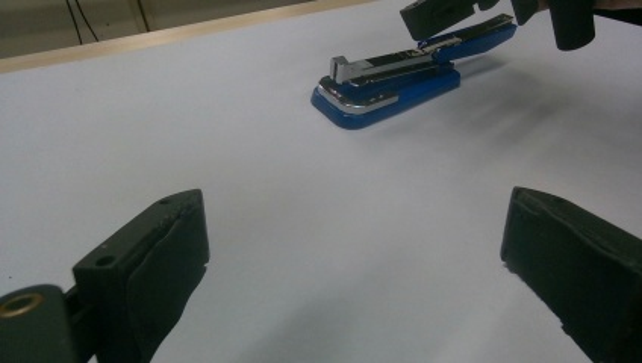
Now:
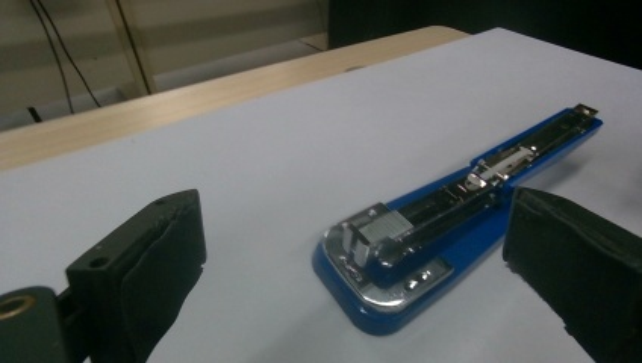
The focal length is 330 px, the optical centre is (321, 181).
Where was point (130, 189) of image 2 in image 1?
[186, 67]
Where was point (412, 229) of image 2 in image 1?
[372, 67]
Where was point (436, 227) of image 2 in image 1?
[390, 73]
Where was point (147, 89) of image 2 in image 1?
hidden
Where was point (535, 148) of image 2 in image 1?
[464, 38]
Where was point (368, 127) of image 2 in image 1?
[353, 39]
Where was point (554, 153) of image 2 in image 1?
[477, 41]
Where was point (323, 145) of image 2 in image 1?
[319, 48]
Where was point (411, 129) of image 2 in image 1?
[385, 41]
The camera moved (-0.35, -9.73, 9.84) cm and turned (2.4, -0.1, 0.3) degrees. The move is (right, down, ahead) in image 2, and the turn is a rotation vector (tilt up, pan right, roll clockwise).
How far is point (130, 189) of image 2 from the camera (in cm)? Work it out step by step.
Same point in image 1: (186, 67)
Lens distortion: small
With the camera's turn undone = (186, 67) rotated by (-2.4, 0.1, -0.3) degrees = (188, 83)
Shift in y = 83 - 189 = -106 px
Pixels from centre = 83 - 181 = -98 px
Depth = (focal length * move down - pixels from centre * move ahead) / shift = (330 * (-9.73) - (-98) * 9.84) / (-106) = (-3210.9 - (-964.32)) / (-106) = -2246.58 / (-106) = 21.2 cm
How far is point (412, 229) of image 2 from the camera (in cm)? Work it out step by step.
Same point in image 1: (372, 67)
Lens distortion: small
With the camera's turn undone = (372, 67) rotated by (-2.4, 0.1, -0.3) degrees = (371, 82)
Shift in y = 82 - 229 = -147 px
Pixels from centre = 82 - 181 = -99 px
Depth = (focal length * move down - pixels from centre * move ahead) / shift = (330 * (-9.73) - (-99) * 9.84) / (-147) = (-3210.9 - (-974.16)) / (-147) = -2236.74 / (-147) = 15.2 cm
